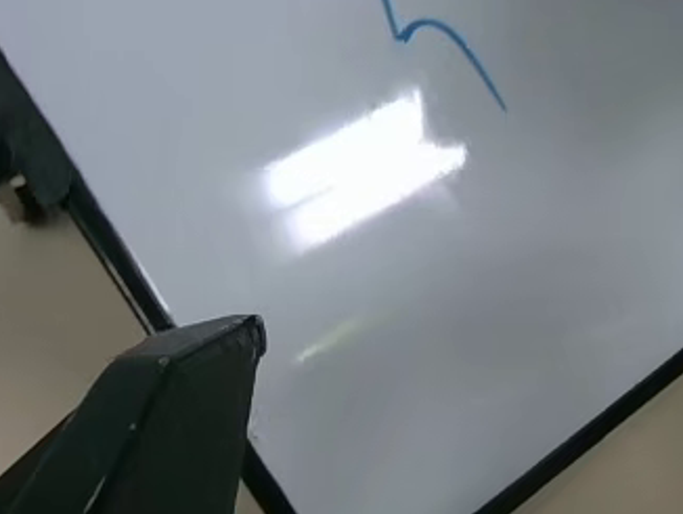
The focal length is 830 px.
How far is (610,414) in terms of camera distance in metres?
0.180

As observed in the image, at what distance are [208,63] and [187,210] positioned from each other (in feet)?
0.102

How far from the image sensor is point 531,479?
174mm

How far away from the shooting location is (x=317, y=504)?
0.542 ft

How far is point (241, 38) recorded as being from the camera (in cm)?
17.8

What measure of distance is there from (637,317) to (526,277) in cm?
2.9

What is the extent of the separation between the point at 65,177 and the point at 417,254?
7.0 centimetres

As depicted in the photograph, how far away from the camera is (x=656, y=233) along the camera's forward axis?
19.0 cm

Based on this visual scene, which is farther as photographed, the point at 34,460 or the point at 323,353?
the point at 323,353

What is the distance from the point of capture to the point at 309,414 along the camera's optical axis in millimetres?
168

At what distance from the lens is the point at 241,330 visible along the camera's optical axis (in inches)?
4.11

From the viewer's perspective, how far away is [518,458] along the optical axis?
0.174 meters

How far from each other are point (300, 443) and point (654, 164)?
0.106 meters

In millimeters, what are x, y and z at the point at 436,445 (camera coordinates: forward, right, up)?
(172, 20, -40)

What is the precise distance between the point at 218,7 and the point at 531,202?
79 millimetres

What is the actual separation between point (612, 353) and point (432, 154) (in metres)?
0.061

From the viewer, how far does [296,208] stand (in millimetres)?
174

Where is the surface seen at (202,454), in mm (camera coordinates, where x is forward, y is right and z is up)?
(86, -14, -20)

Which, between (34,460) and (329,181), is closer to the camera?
(34,460)

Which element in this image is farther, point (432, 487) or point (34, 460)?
point (432, 487)

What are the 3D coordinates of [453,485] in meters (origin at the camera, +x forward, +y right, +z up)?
(0.171, 0.023, -0.048)
